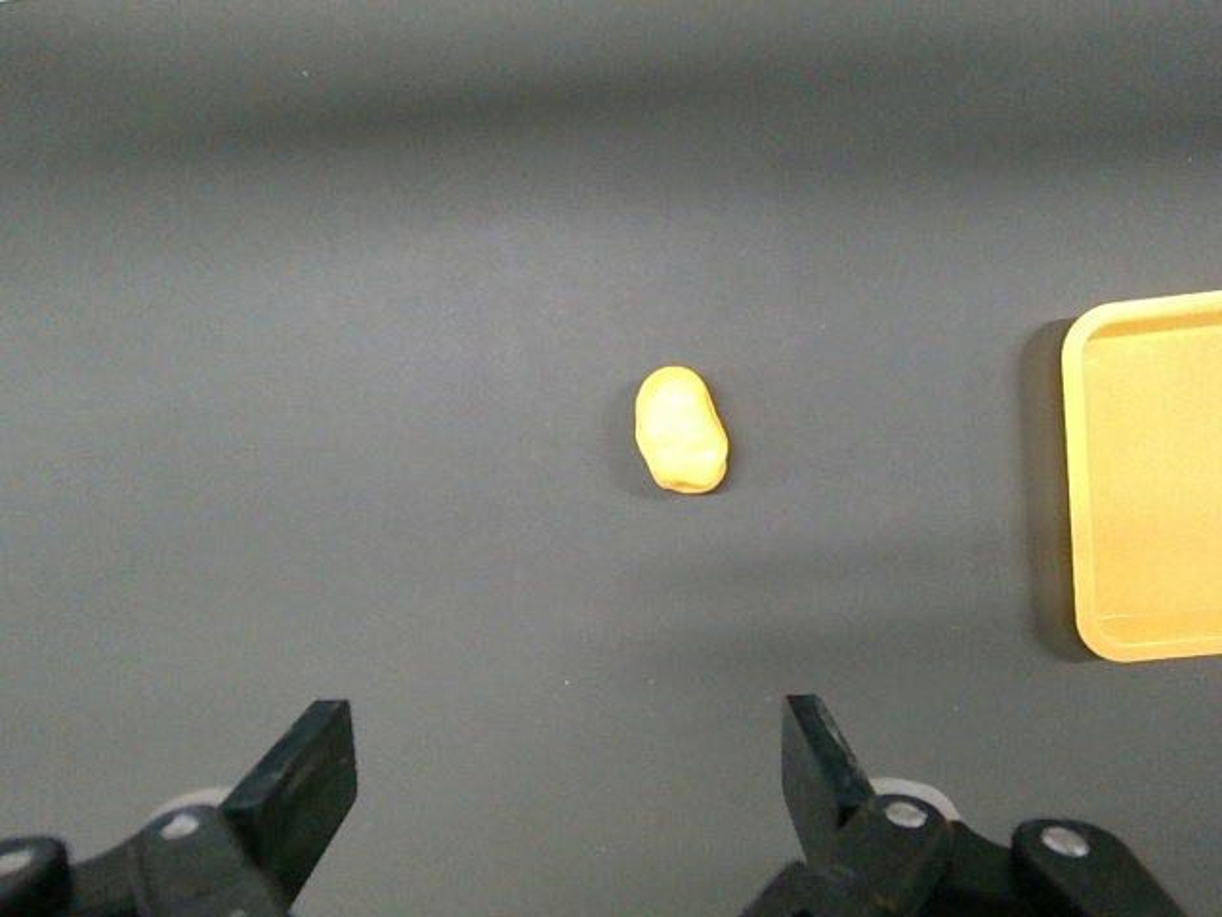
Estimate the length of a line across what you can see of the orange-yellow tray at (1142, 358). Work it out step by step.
True span ≈ 26.4 cm
Edge pixels: (1141, 300), (1141, 660)
Span in pixels = 660 - 300 = 360 px
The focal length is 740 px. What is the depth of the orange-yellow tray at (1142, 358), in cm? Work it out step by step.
Depth = focal length × true span / span in pixels = 740 × 26.4 / 360 = 54.3 cm
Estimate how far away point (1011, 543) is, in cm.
56.9
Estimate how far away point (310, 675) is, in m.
0.605
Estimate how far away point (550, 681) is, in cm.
59.7
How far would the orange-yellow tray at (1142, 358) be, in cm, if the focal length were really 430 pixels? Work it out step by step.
Depth = focal length × true span / span in pixels = 430 × 26.4 / 360 = 31.5 cm
